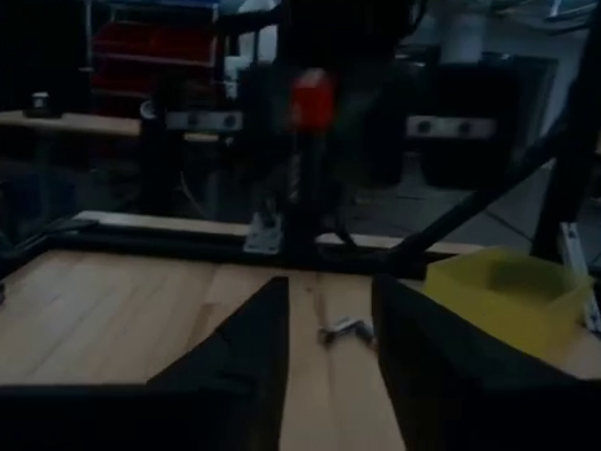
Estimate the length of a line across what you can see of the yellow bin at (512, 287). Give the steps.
Real size ≈ 17.9 cm
Opposite edges: (436, 263), (577, 323)
Apparent size = √((577 − 436)² + (323 − 263)²) = 153 px
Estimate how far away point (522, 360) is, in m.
0.06
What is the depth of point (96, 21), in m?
3.49
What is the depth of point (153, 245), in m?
0.61
